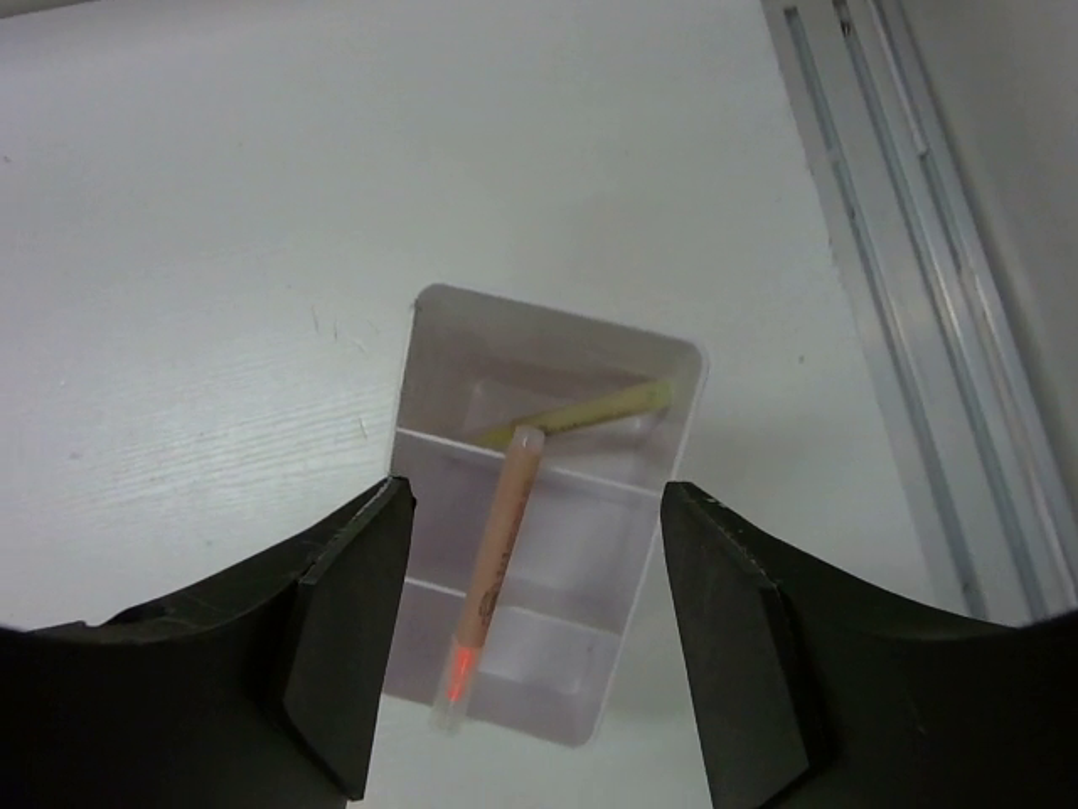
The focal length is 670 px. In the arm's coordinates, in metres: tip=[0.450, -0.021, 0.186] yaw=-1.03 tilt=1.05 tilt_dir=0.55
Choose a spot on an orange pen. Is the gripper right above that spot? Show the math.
Orange pen: pixel (492, 565)
Spot straight below the gripper: (546, 514)
Error right in the image ~ -0.016 m
Error up in the image ~ -0.019 m
Image right, in the arm's axes = (cos(yaw), sin(yaw)) = (cos(-1.03), sin(-1.03)) = (0.515, -0.857)
Image up, in the arm's axes = (-sin(yaw), cos(yaw)) = (0.857, 0.515)
Move = error right * image right + error up * image up = -0.016 * (0.515, -0.857) + (-0.019) * (0.857, 0.515) = (-0.025, 0.004) m
Target = tip + move = (0.450, -0.021) + (-0.025, 0.004) = (0.425, -0.017) m
Length of the move = sqrt((-0.025)**2 + 0.004**2) = 0.025 m
Lined up (within 0.02 m)? 0.025 >= 0.02, so no
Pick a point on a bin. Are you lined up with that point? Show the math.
Bin: pixel (548, 329)
Spot straight below the gripper: (546, 514)
Error right in the image ~ 0.003 m
Error up in the image ~ 0.063 m
Image right, in the arm's axes = (cos(yaw), sin(yaw)) = (cos(-1.03), sin(-1.03)) = (0.515, -0.857)
Image up, in the arm's axes = (-sin(yaw), cos(yaw)) = (0.857, 0.515)
Move = error right * image right + error up * image up = 0.003 * (0.515, -0.857) + 0.063 * (0.857, 0.515) = (0.056, 0.030) m
Target = tip + move = (0.450, -0.021) + (0.056, 0.030) = (0.506, 0.009) m
Length of the move = sqrt(0.056**2 + 0.030**2) = 0.064 m
Lined up (within 0.02 m)? 0.064 >= 0.02, so no
